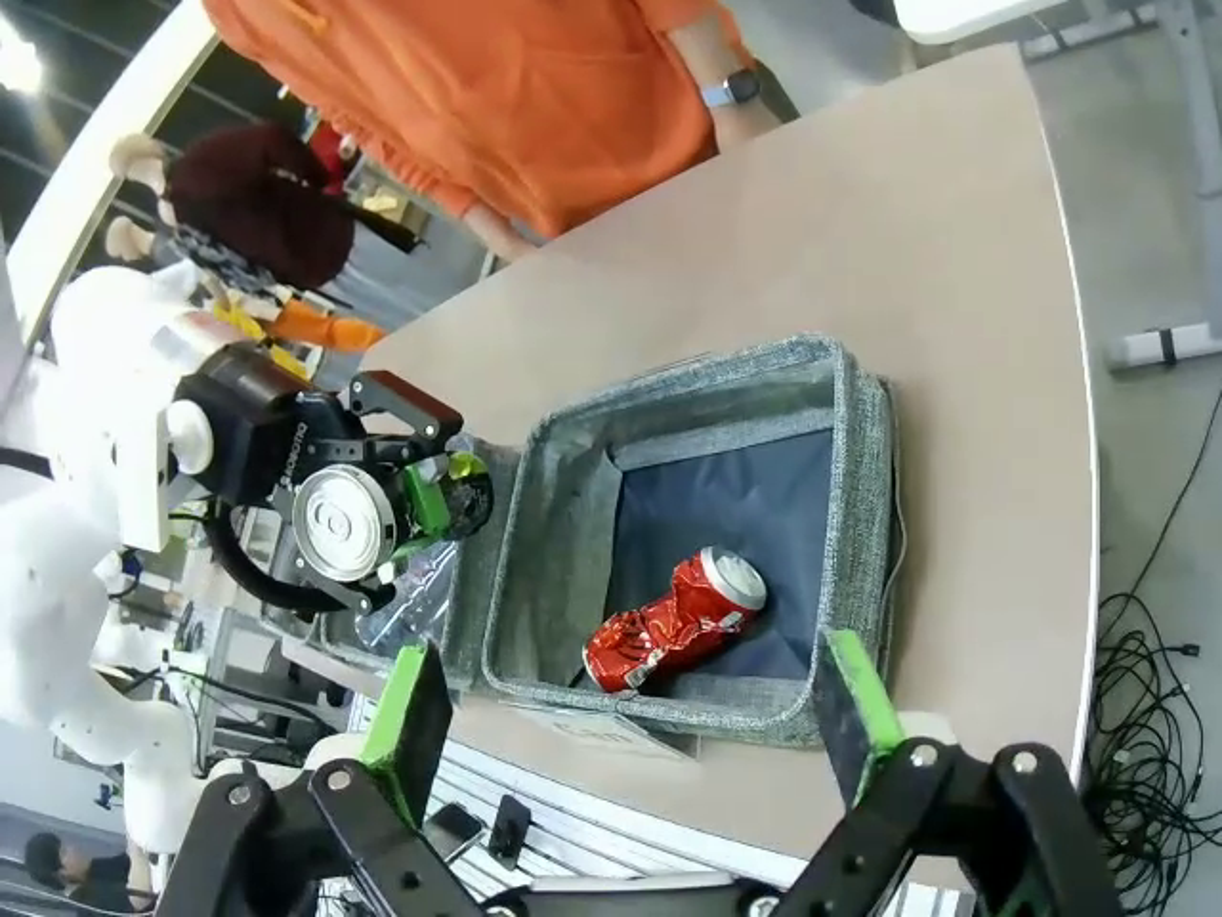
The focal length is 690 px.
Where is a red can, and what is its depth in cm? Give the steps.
Pixel: (718, 591)
Opposite edges: (657, 602), (701, 658)
Apparent size = sqrt((701 - 657)^2 + (658 - 602)^2) = 71 px
Actual size: about 4.6 cm
Distance from the camera = focal length * actual size / apparent size = 690 * 4.6 / 71 = 44.7 cm
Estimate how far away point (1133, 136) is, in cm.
109.4
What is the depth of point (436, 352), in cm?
100.0
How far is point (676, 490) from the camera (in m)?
0.524
